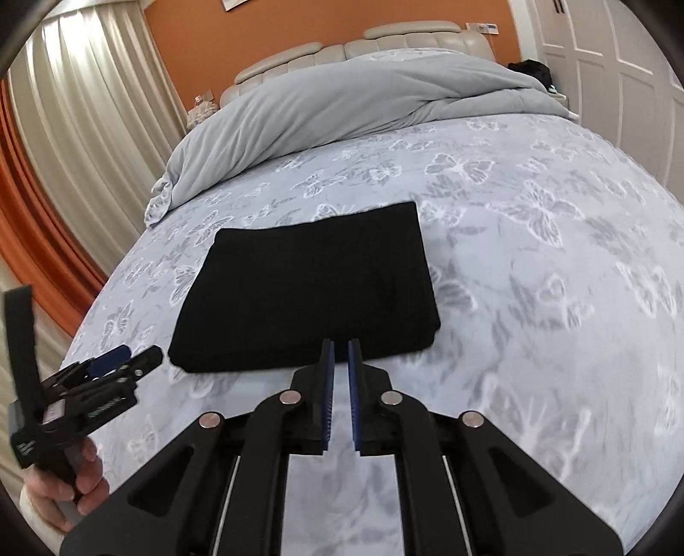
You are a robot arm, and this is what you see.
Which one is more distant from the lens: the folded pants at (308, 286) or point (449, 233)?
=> point (449, 233)
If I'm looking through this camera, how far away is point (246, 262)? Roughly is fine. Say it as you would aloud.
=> thirty-three centimetres
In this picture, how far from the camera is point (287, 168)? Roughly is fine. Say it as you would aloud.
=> seventy-one centimetres
